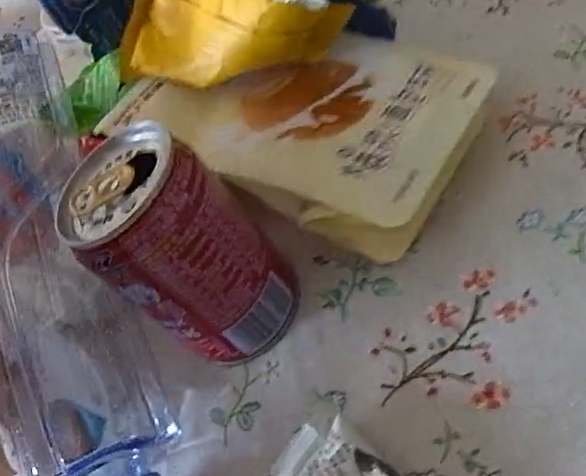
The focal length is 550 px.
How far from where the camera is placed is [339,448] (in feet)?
0.64

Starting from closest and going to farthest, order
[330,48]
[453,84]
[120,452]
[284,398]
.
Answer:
[120,452]
[284,398]
[453,84]
[330,48]

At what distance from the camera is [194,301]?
218 millimetres

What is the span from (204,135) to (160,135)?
6.9cm

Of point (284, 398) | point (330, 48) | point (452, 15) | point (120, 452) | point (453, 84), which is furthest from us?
point (452, 15)

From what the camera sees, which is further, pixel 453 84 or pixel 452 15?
pixel 452 15

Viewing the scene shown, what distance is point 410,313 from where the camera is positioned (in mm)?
228

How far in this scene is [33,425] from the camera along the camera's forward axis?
205 millimetres

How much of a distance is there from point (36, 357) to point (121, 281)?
0.04 m

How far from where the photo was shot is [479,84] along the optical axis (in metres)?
0.25

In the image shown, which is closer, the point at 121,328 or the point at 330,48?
the point at 121,328

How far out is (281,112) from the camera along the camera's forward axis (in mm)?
268

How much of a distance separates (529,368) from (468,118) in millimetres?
99

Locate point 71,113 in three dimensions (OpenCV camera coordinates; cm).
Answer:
(-10.1, -5.9, 28.3)

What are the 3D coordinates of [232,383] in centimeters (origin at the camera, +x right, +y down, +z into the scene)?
(-2.4, 5.4, 24.6)

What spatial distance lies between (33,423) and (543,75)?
0.817ft

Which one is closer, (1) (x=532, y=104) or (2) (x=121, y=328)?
(2) (x=121, y=328)

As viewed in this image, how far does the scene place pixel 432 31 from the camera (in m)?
0.33

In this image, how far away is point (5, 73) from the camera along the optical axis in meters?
0.27

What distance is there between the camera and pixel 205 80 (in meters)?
0.28

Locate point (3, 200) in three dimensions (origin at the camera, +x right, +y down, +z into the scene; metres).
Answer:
(-0.114, -0.019, 0.241)

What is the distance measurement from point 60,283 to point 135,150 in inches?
2.27

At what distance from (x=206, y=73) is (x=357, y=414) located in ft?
0.52
